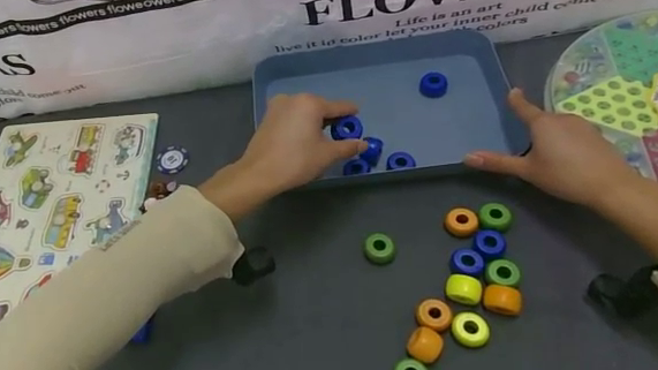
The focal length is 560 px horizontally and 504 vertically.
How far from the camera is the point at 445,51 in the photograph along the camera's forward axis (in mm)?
674

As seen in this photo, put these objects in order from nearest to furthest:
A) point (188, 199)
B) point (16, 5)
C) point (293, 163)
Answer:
point (188, 199) → point (293, 163) → point (16, 5)

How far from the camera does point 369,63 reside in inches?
27.08

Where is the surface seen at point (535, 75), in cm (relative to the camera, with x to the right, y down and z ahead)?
(22.9, -13.8, 65.9)

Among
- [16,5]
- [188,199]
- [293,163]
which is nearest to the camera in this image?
[188,199]

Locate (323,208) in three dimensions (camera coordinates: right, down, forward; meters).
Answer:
(-0.007, 0.026, 0.604)

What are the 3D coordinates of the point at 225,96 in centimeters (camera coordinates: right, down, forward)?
(-13.1, -12.3, 70.1)

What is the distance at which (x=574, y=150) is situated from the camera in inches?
19.94

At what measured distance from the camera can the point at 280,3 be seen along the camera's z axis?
0.563 m

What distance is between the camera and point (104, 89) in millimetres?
656

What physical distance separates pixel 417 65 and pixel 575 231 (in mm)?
266

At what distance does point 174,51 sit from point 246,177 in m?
0.246

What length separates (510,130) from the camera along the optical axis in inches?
24.10

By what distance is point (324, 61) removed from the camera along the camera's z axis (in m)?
0.683

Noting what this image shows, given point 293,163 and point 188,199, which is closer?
point 188,199

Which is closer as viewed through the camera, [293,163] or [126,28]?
[293,163]

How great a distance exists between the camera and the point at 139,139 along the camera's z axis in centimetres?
66.3

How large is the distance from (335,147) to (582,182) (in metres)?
0.194

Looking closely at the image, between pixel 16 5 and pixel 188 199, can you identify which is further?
pixel 16 5

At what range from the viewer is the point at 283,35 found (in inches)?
24.22

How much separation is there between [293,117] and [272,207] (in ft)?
0.586

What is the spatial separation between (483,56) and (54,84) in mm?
515

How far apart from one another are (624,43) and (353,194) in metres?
0.360
